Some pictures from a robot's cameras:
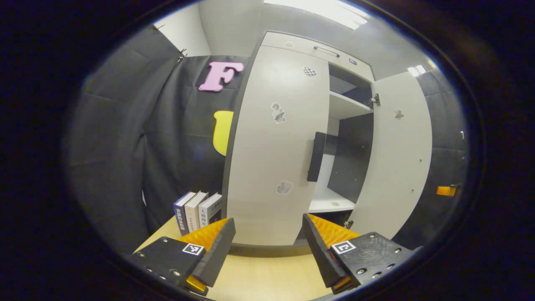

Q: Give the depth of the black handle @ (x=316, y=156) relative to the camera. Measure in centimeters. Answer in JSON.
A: {"value_cm": 34.6}
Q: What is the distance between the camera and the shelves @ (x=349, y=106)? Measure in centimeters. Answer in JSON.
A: {"value_cm": 44.7}
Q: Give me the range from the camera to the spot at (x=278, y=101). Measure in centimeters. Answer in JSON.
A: {"value_cm": 36.4}
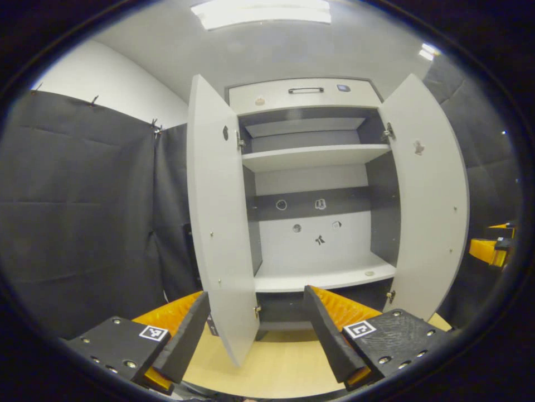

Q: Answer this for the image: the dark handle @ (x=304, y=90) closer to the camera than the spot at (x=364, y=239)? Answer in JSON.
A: {"value": true}
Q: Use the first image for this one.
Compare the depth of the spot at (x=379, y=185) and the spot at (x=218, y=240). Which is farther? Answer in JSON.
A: {"value": "spot at (x=379, y=185)"}
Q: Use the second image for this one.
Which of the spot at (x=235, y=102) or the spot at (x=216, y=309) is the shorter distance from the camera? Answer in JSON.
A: {"value": "spot at (x=216, y=309)"}
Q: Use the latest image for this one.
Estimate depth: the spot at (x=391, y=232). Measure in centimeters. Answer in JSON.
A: {"value_cm": 53.7}
